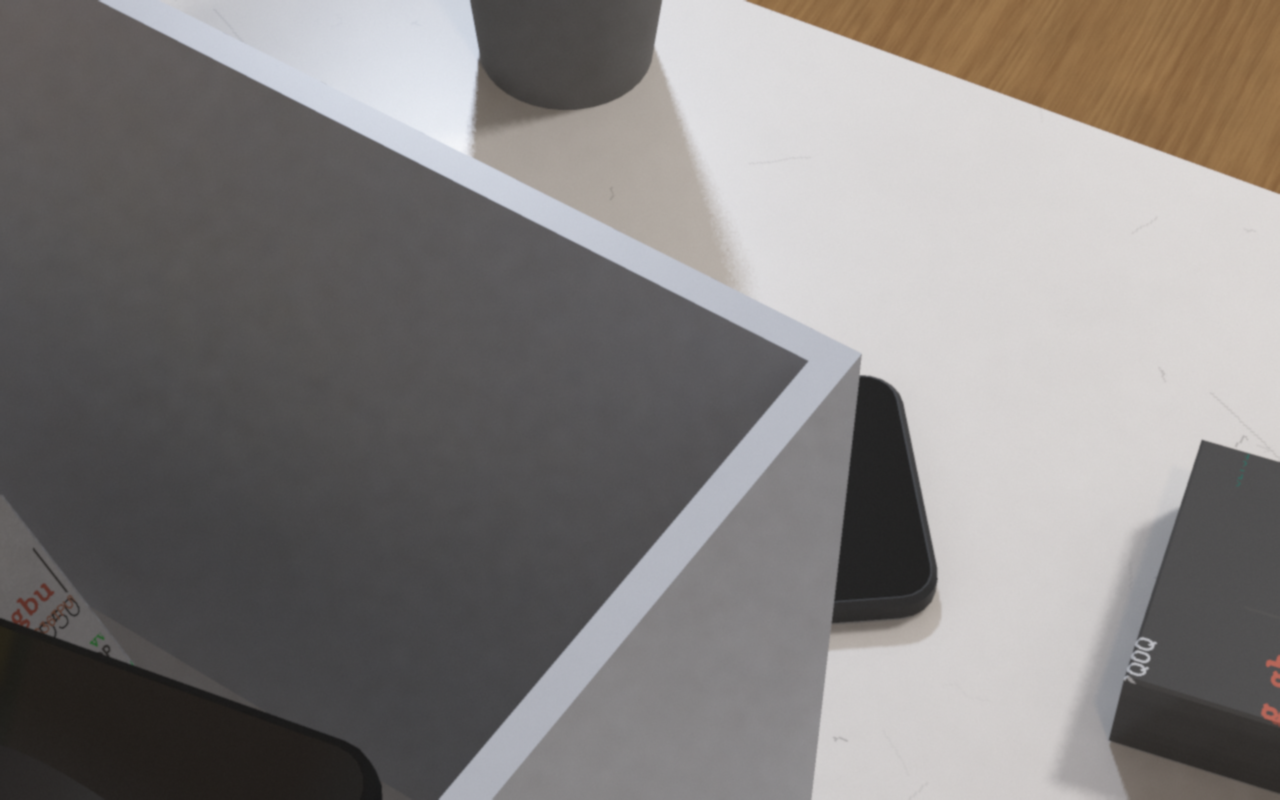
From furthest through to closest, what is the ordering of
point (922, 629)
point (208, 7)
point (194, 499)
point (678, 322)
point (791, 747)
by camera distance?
point (208, 7) → point (922, 629) → point (194, 499) → point (791, 747) → point (678, 322)

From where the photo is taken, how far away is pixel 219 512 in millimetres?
649

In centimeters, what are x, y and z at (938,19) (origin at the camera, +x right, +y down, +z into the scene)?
(18.7, -23.8, 185.9)

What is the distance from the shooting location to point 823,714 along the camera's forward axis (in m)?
0.71

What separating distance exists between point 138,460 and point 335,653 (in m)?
0.06

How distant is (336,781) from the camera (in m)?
0.53

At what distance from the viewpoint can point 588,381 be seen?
20.91 inches

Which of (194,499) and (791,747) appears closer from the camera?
(791,747)

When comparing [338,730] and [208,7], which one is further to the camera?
[208,7]

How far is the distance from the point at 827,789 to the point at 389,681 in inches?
4.36

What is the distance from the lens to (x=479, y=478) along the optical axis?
57.5 cm

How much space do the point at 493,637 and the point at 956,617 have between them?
0.16 meters

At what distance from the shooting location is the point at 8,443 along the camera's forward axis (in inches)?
27.08

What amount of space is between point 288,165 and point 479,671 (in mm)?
135

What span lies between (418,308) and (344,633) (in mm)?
127

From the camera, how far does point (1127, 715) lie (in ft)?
2.28

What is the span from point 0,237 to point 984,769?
0.26 m

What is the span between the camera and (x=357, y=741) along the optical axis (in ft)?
2.25

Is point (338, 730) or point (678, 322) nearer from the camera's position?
point (678, 322)

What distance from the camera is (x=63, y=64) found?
22.20 inches

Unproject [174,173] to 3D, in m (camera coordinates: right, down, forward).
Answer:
(-0.089, -0.043, 0.566)

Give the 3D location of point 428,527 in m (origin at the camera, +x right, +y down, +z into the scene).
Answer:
(-0.043, 0.026, 0.599)

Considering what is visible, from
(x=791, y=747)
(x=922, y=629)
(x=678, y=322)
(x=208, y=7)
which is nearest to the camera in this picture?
(x=678, y=322)
